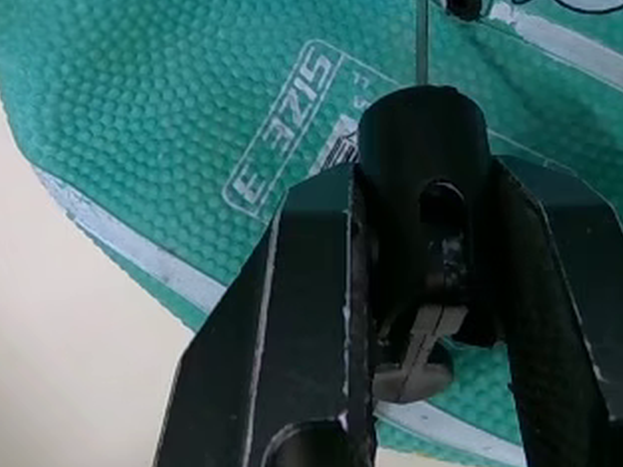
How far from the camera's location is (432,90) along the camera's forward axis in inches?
3.84

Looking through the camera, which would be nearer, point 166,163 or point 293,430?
point 293,430

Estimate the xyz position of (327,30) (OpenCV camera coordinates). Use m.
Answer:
(0.002, -0.033, 0.124)

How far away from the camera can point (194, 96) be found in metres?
0.13

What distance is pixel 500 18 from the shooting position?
114 millimetres

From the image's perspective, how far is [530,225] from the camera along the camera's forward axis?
3.15 inches

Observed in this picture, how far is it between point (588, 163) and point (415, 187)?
35 millimetres

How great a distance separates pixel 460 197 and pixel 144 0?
6.5 centimetres

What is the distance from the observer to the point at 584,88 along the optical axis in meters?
0.11

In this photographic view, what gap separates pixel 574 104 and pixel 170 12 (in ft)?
0.21

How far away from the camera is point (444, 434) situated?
0.363ft

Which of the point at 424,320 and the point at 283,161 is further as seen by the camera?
the point at 283,161

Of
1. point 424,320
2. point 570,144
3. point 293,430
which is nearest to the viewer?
point 293,430

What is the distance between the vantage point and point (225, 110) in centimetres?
12.7

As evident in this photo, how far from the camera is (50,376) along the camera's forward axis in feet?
0.68

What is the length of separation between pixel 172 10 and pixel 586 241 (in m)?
0.08

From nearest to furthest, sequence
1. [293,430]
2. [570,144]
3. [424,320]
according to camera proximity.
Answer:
[293,430] → [424,320] → [570,144]

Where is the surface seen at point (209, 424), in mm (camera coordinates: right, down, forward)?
(-8, 15, 63)

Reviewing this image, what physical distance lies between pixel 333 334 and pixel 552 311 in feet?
0.07

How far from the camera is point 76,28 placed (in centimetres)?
12.3

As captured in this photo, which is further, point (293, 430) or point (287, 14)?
point (287, 14)

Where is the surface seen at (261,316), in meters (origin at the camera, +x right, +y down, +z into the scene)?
(-0.004, 0.007, 0.070)
